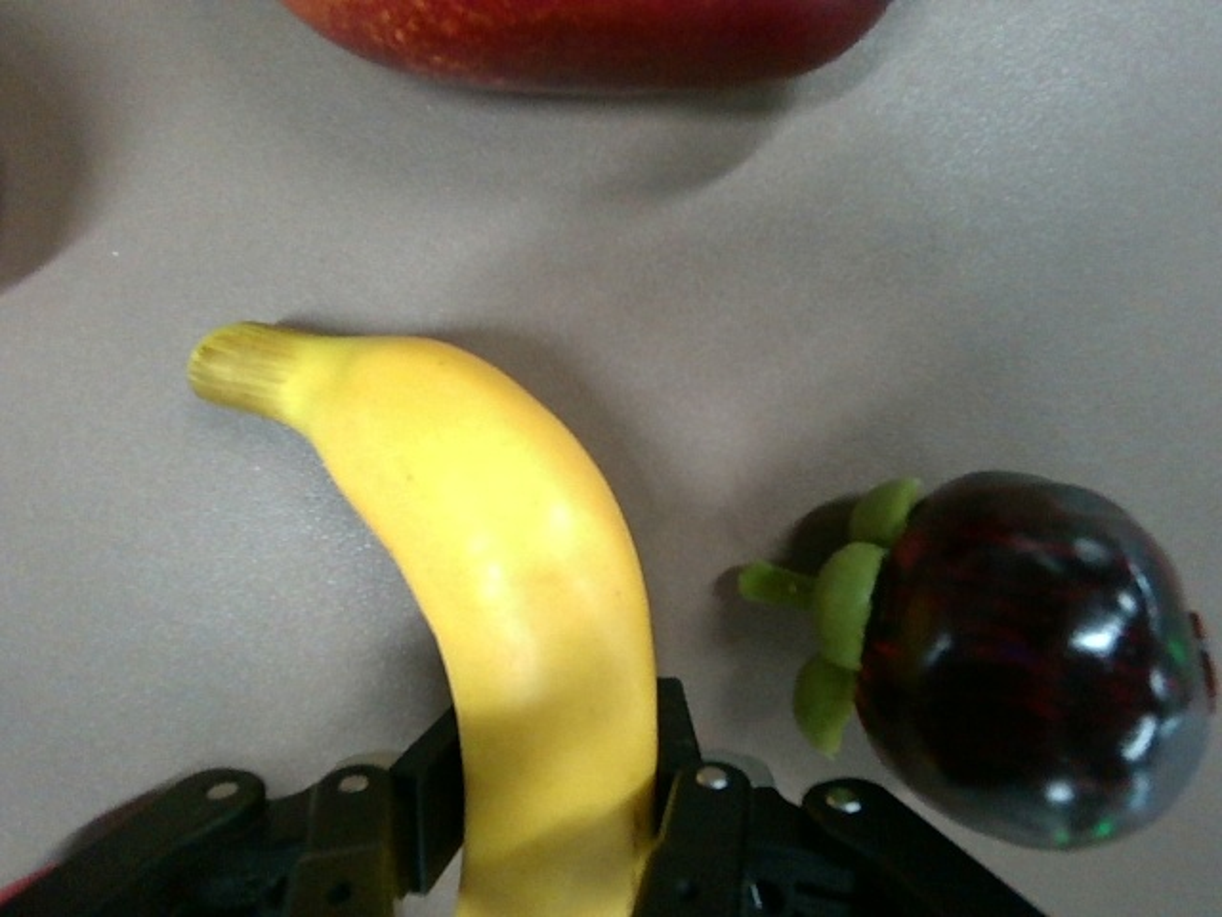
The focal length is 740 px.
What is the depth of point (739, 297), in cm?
15.4
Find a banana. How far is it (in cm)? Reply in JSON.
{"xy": [499, 520], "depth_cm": 11.6}
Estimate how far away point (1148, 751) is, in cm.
10.7
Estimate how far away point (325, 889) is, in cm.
8.5
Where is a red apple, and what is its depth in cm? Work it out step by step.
Location: (527, 46)
Opposite edges: (344, 45), (848, 45)
Apparent size = 848 − 344 = 504 px
True size ≈ 8.4 cm
Depth = focal length × true size ÷ apparent size = 740 × 8.4 ÷ 504 = 12.3 cm
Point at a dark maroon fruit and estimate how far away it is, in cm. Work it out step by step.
Location: (1037, 679)
Opposite edges: (1007, 839), (1073, 488)
Apparent size = √((1073 − 1007)² + (839 − 488)²) = 357 px
True size ≈ 5.7 cm
Depth = focal length × true size ÷ apparent size = 740 × 5.7 ÷ 357 = 11.8 cm
